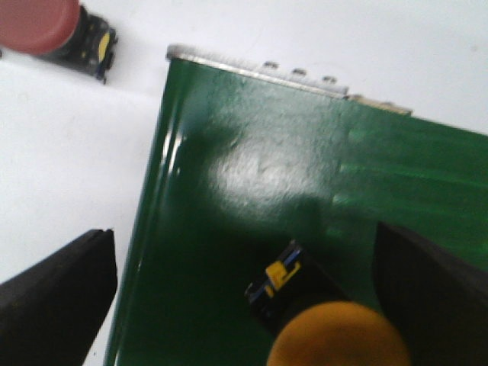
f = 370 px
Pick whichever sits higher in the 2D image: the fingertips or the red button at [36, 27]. the red button at [36, 27]
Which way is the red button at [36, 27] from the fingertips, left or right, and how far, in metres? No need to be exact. 0.08 m left
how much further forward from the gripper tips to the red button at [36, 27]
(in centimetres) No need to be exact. about 6 cm
